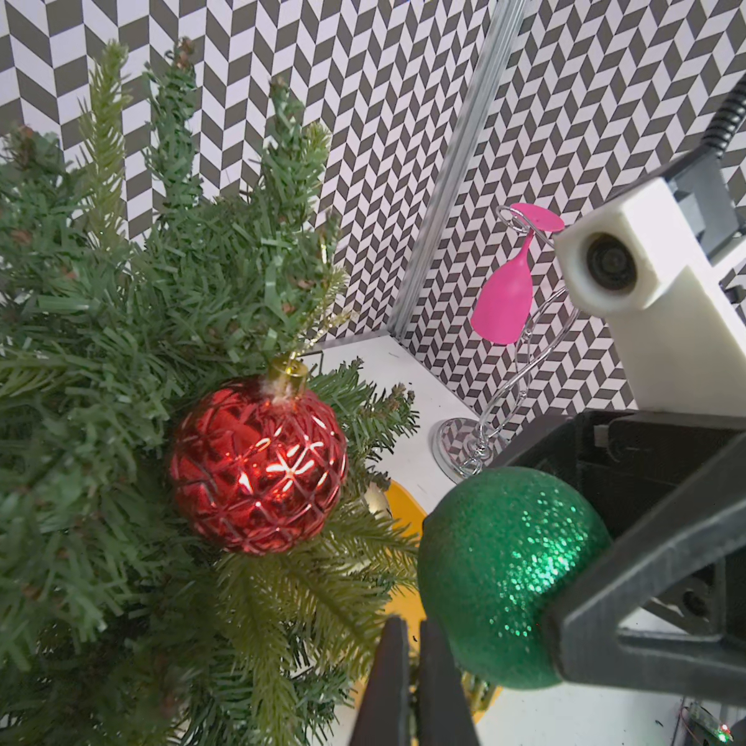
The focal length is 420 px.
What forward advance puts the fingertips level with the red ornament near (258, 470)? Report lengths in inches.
I'd say 1.2 in.

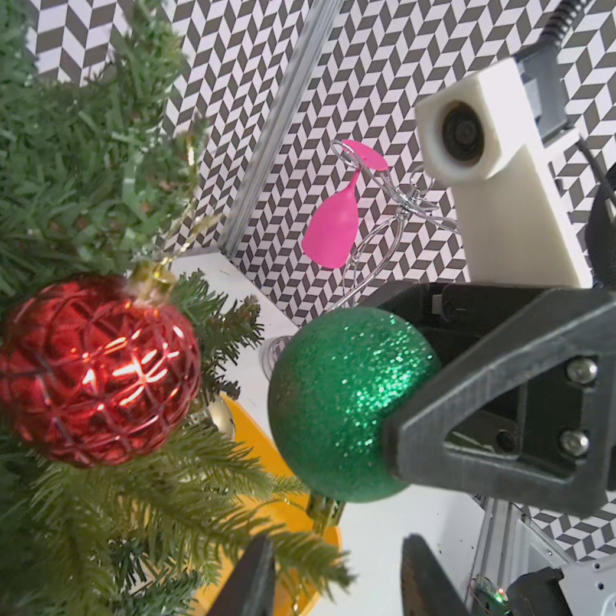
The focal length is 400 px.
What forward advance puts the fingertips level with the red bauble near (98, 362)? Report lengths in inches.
I'd say 0.9 in.

